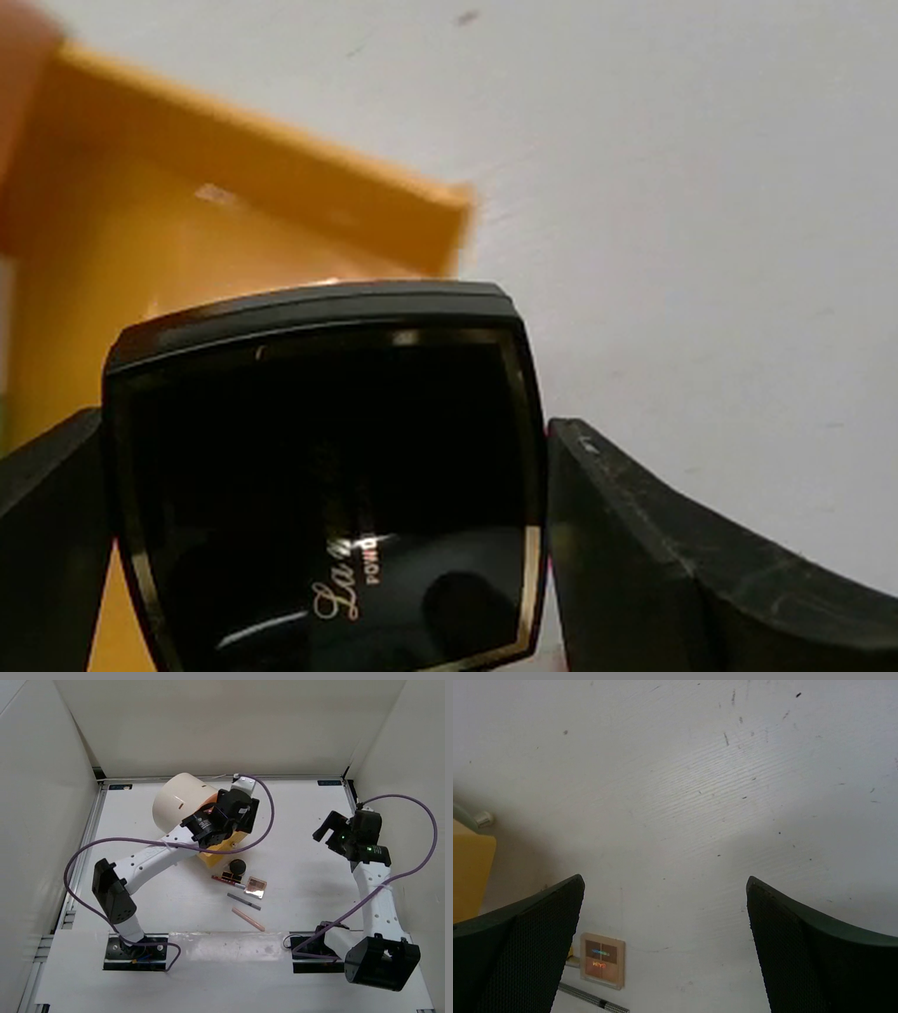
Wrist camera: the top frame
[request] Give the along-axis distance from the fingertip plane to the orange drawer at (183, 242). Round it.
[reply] 6 in
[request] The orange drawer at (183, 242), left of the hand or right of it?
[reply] Left
